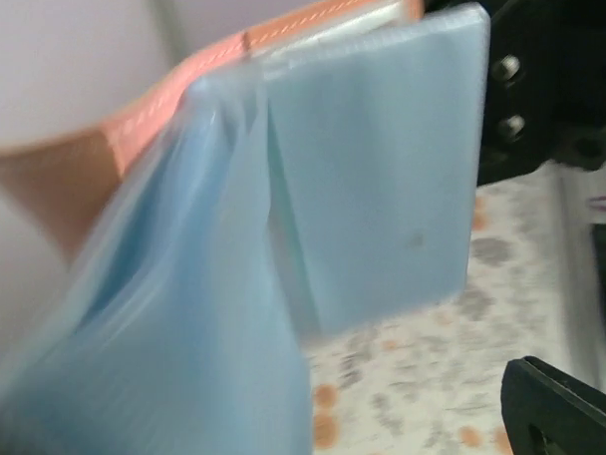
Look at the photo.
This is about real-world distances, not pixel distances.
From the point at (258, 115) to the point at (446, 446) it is 49.0 cm.
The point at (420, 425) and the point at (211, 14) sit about 73.5 cm from each other.
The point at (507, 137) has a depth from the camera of 14.0 cm.
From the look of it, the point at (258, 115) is 9.3 cm from the camera.
